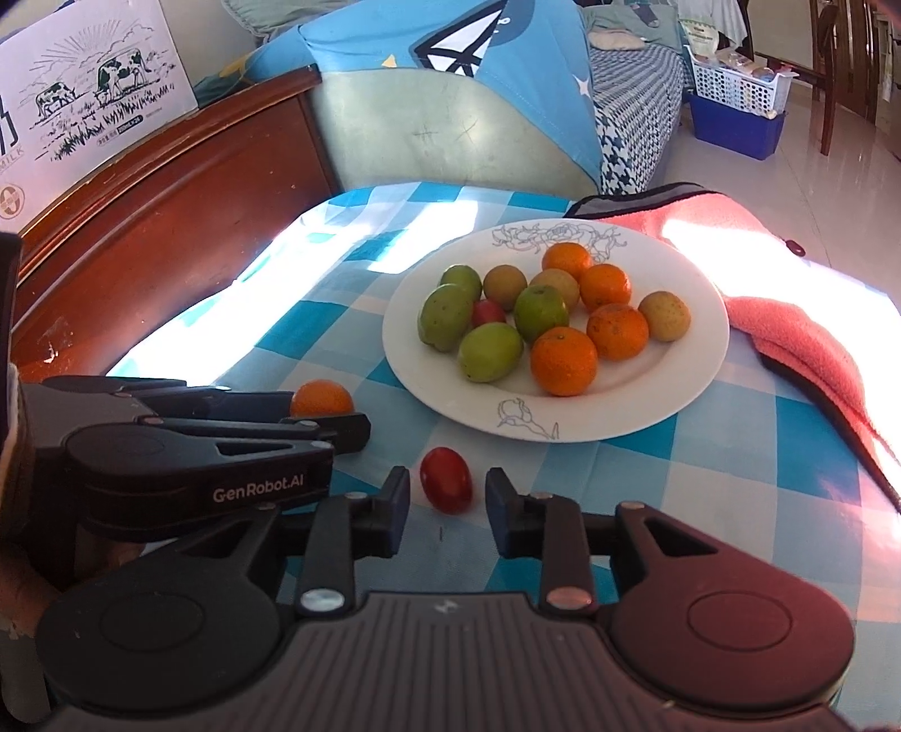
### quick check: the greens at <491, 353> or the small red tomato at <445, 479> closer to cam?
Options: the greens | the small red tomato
the small red tomato

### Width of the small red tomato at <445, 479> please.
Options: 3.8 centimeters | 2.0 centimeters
2.0 centimeters

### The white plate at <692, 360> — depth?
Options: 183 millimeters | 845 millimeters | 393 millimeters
183 millimeters

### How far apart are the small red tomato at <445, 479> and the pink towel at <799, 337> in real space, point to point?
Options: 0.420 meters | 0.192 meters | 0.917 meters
0.192 meters

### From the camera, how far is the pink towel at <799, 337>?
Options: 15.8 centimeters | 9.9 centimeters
15.8 centimeters

